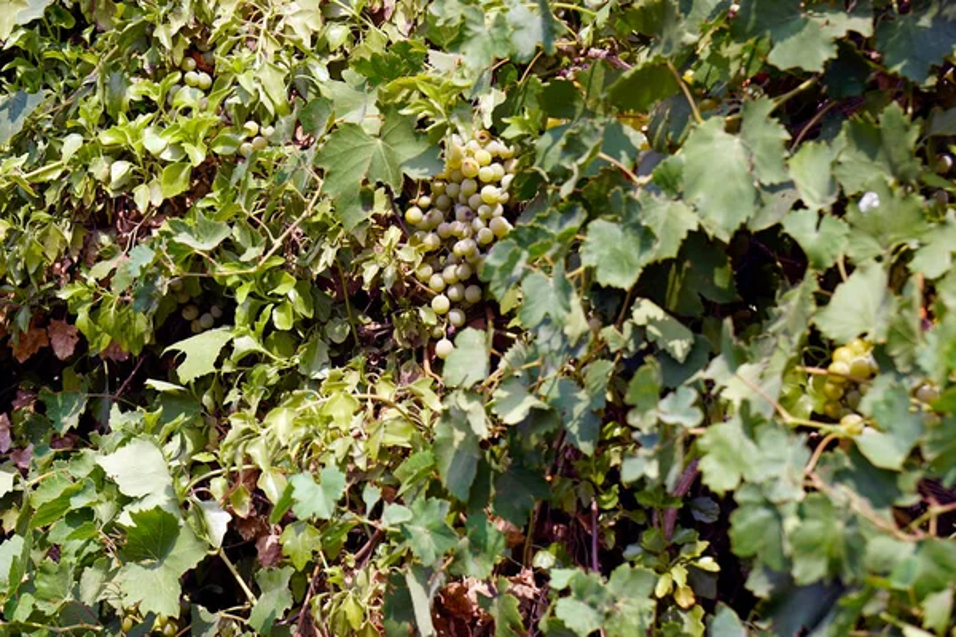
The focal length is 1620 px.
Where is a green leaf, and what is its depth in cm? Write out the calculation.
Pixel: (719, 182)
Endpoints: (706, 121), (728, 238)
Span in the image = √((728 - 706)² + (238 - 121)²) = 119 px
True span ≈ 8.6 cm
Distance = focal length × true span / span in the image = 1620 × 8.6 / 119 = 117.1 cm
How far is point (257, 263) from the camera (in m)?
1.530
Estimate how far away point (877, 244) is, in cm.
114.8
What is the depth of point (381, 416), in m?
1.433
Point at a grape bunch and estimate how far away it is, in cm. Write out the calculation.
Pixel: (461, 226)
Endpoints: (435, 354), (483, 131)
Span in the image = √((483 - 435)² + (354 - 131)²) = 228 px
True span ≈ 20.5 cm
Distance = focal length × true span / span in the image = 1620 × 20.5 / 228 = 145.7 cm
